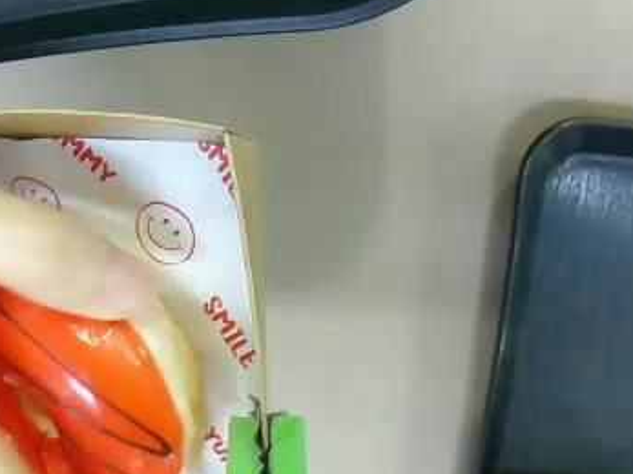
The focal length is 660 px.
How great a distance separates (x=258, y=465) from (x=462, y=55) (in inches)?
9.12

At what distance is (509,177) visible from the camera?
0.312 m

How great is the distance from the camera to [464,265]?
32.9 centimetres

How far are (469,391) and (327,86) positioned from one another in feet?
0.585

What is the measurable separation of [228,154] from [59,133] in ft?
0.137

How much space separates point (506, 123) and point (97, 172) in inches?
8.44

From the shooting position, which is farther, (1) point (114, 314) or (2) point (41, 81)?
(2) point (41, 81)

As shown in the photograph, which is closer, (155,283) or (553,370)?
(155,283)

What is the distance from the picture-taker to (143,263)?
15.6 cm

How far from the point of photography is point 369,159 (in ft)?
1.042

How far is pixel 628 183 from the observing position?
0.999 ft

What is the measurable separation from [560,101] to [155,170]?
22.2 centimetres

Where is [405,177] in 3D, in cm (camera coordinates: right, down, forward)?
(4.3, -2.9, 31.9)

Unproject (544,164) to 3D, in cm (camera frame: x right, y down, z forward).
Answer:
(10.6, -3.4, 29.5)

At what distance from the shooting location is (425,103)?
0.307 meters

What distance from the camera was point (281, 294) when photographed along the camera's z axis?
0.341 meters

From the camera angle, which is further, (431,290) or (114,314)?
(431,290)

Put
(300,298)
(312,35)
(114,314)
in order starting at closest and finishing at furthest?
(114,314)
(312,35)
(300,298)

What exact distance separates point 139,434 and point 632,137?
0.249m

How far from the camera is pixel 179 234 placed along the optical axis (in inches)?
6.02

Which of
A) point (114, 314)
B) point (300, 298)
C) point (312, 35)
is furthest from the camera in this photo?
point (300, 298)

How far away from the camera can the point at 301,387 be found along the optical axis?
14.14 inches

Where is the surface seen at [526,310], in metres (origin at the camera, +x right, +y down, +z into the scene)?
(0.108, 0.037, 0.328)
